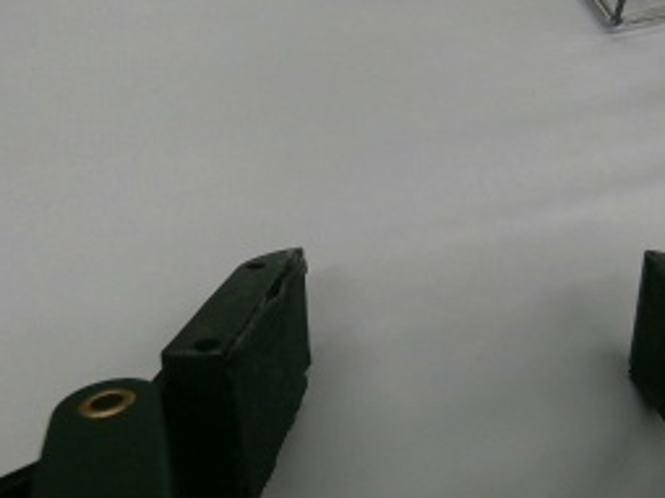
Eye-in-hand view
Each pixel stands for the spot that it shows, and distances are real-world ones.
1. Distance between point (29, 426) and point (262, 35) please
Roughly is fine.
0.11 m.
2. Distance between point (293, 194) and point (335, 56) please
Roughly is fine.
0.05 m.
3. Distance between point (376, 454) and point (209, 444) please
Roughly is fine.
0.04 m.
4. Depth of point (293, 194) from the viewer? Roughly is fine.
0.13 m.
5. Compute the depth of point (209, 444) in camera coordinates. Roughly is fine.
0.07 m.
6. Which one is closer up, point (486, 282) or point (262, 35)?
Point (486, 282).
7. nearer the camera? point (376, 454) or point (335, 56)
Point (376, 454).
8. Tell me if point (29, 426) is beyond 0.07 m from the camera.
Yes.
